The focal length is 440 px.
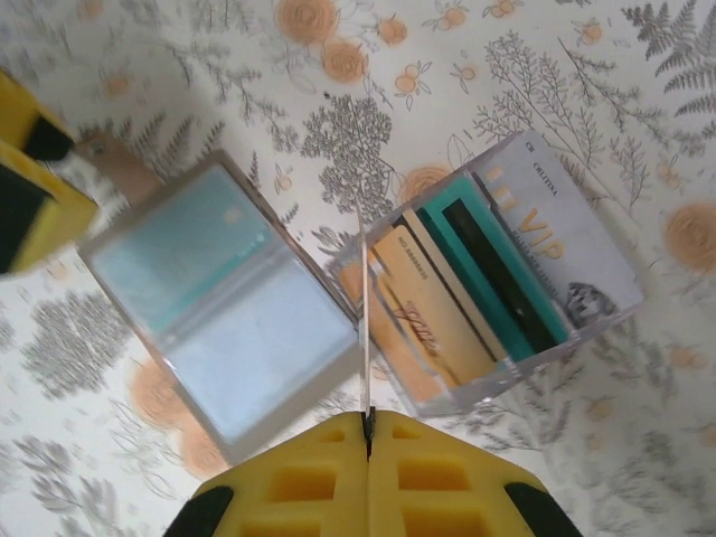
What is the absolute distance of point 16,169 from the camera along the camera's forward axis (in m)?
0.146

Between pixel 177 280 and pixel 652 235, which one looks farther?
pixel 652 235

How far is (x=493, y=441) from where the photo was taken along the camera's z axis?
250 mm

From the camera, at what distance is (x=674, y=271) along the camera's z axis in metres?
0.270

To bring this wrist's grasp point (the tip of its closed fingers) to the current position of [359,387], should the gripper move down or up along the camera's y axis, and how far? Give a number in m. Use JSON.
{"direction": "down", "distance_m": 0.033}

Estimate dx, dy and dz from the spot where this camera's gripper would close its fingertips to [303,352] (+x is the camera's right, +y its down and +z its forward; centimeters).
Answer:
(-3.3, 1.2, 15.2)

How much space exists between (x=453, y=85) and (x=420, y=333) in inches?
6.51

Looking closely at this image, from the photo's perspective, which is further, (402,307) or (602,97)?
(602,97)

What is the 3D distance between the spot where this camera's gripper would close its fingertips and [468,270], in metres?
0.136

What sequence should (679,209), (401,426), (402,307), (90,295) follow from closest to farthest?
(401,426)
(402,307)
(90,295)
(679,209)

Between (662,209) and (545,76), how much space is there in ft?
0.377

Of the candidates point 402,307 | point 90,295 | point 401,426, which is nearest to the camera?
point 401,426

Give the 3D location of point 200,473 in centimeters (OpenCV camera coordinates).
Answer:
(-8.9, 11.5, 24.2)

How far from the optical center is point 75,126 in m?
0.270

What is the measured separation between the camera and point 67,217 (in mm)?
162

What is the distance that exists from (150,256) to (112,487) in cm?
12.9

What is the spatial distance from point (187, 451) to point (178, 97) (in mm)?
214

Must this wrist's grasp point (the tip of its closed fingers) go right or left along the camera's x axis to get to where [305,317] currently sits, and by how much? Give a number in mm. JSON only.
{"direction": "left", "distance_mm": 33}

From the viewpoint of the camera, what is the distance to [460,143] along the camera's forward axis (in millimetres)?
278

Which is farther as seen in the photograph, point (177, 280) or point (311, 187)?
point (311, 187)

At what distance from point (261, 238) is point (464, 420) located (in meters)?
0.158

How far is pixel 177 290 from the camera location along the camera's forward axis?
9.73 inches

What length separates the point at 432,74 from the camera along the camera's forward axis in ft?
0.933

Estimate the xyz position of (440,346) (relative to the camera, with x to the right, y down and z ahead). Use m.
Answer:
(0.041, 0.040, 0.225)

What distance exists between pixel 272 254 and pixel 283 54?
0.134m

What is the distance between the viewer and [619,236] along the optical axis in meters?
0.272

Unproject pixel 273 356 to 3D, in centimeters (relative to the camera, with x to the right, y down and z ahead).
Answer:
(-4.9, 4.9, 24.4)
